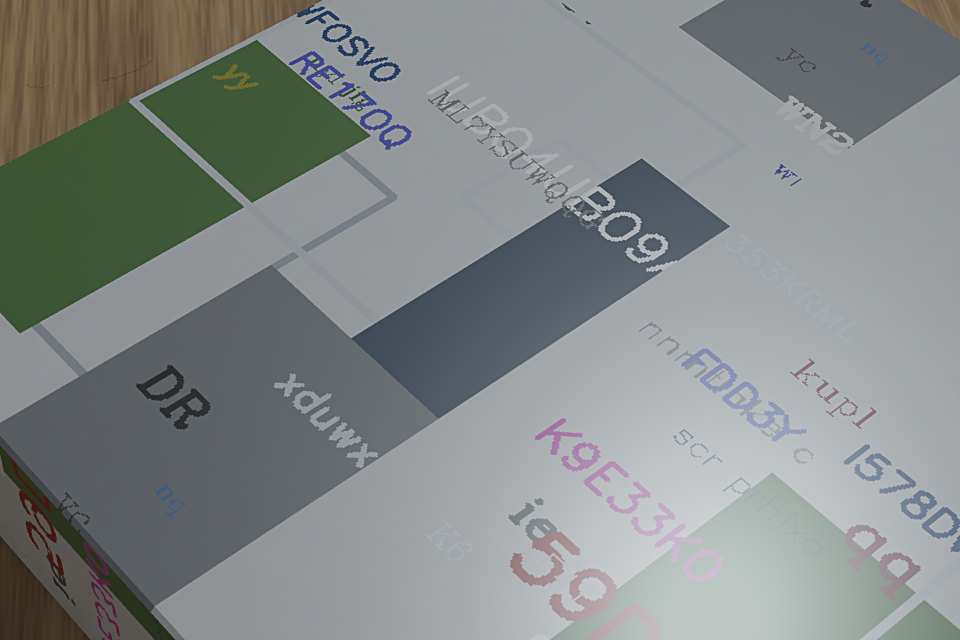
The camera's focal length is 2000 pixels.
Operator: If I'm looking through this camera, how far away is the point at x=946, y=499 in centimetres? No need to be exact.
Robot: Roughly 31 centimeters
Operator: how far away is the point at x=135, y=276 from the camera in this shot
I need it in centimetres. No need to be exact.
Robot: Roughly 34 centimeters
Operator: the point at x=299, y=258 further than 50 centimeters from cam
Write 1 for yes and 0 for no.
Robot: 0
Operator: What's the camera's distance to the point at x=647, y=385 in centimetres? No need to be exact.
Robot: Roughly 33 centimeters
